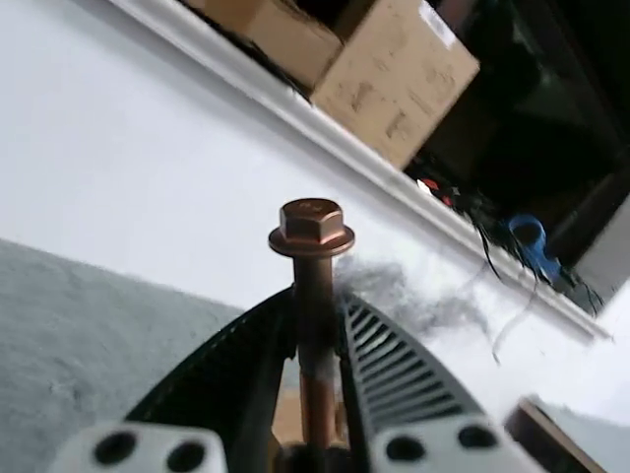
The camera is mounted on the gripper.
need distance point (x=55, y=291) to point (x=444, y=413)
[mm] 409 millimetres
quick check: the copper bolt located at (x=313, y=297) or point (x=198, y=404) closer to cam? Point (x=198, y=404)
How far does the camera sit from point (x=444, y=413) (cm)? 8.3 centimetres
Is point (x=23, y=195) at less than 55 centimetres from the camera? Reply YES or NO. YES
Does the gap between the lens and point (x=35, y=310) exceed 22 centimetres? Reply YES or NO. YES
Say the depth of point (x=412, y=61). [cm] 49.0 centimetres
